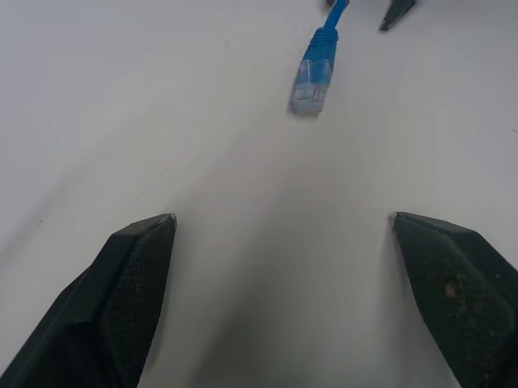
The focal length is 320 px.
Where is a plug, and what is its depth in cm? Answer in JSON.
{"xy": [312, 82], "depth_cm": 12.2}
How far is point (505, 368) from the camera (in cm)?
5.7
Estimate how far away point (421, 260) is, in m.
0.08
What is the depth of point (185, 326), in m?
0.09
